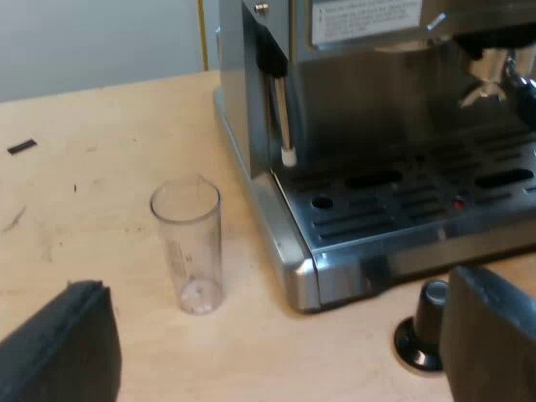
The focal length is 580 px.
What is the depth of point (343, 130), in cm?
53.6
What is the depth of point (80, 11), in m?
1.112
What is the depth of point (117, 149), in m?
0.667
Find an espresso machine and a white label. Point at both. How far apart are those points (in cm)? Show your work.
Espresso machine: at (383, 131), depth ≈ 55.1 cm
White label: at (366, 15), depth ≈ 34.3 cm
Offset in the image plane ≈ 7.2 cm
Depth offset = 55.1 - 34.3 = 20.8 cm
Straight-line distance = sqrt(offset in the image plane^2 + depth offset^2) = sqrt(7.2^2 + 20.8^2) = 22.0 cm
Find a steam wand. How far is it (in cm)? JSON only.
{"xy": [282, 122], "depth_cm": 48.5}
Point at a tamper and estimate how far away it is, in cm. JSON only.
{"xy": [422, 329], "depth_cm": 42.5}
